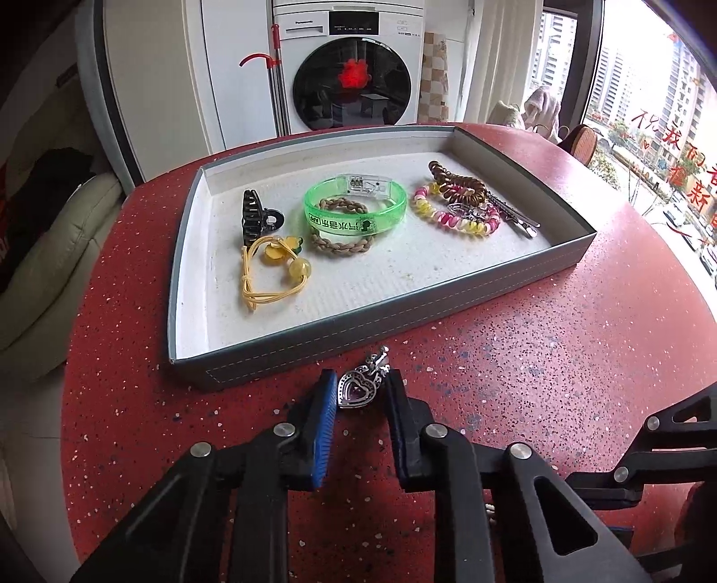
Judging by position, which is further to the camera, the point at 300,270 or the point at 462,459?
the point at 300,270

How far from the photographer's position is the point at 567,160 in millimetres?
348

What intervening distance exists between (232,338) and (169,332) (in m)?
0.042

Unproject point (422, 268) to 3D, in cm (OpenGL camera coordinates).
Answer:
(3.8, 2.4, -17.0)

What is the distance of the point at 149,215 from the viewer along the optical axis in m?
0.234

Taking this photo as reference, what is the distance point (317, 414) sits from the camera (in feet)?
0.293

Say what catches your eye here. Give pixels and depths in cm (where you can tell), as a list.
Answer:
- yellow hair tie (269, 274)
- grey tray (287, 354): 11.9 cm
- washing machine (354, 67)
- silver heart-shaped pendant (359, 387): 12.6 cm
- metal clip (516, 218): 19.6 cm
- green bangle (356, 211)

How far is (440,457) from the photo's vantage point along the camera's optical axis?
0.227 ft

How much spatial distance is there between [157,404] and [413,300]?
5.94 inches

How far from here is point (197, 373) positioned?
0.343ft

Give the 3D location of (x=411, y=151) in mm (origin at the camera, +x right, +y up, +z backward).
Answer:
(57, 178, -278)

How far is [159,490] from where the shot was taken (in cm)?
4.7

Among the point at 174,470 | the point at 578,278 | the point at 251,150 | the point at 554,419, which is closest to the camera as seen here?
the point at 174,470

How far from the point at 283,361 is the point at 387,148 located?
25.4cm

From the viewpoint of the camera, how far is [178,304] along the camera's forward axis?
4.67 inches

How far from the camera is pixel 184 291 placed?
0.431 feet

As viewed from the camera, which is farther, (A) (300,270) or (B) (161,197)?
(B) (161,197)

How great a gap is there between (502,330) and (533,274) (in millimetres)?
48
